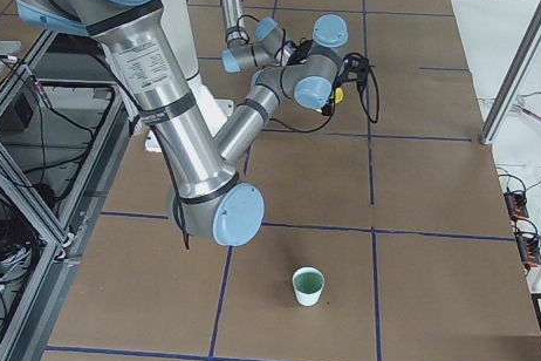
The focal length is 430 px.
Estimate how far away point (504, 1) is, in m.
2.180
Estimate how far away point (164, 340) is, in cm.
105.0
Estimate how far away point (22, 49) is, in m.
1.796
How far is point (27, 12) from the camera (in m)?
0.637
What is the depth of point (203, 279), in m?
1.147
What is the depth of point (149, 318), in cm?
108.3
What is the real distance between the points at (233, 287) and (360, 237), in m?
0.383
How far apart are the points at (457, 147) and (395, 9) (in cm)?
89.0
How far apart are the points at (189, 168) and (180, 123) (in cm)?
7.7
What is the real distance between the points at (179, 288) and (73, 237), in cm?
137.4
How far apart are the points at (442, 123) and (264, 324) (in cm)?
95.5
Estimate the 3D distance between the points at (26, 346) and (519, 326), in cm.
194.8
